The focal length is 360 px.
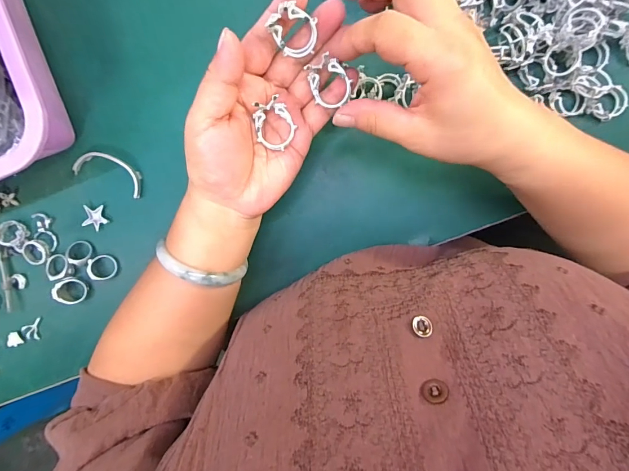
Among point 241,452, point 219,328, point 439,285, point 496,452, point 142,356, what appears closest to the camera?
point 496,452

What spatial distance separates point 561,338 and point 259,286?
22.1cm

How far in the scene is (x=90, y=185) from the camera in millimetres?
326

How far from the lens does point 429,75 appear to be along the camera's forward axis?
189 millimetres

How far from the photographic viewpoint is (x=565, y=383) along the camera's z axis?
0.166 meters

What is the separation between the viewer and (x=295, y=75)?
0.771ft

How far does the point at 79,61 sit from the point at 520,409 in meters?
0.416

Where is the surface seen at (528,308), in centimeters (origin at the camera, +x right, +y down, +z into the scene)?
(11.7, 4.0, 19.6)

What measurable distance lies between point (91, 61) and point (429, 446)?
391 millimetres

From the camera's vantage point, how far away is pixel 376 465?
0.528 ft

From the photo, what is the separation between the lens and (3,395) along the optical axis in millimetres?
350

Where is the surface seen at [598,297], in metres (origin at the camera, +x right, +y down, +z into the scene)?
(0.154, 0.034, 0.195)

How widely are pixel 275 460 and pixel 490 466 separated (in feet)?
0.305

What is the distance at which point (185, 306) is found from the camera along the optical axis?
26.3 cm

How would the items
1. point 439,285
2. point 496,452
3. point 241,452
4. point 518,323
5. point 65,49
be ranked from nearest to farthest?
point 496,452, point 241,452, point 518,323, point 439,285, point 65,49

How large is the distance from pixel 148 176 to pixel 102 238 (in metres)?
0.072

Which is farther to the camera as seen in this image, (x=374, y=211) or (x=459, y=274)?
(x=374, y=211)

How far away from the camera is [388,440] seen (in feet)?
0.551

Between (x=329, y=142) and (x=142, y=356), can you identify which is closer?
(x=142, y=356)

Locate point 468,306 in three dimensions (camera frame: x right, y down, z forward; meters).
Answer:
(0.090, 0.042, 0.210)

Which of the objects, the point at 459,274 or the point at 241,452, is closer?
the point at 241,452

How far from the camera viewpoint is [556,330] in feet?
0.605

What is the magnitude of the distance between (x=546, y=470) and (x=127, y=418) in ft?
0.754
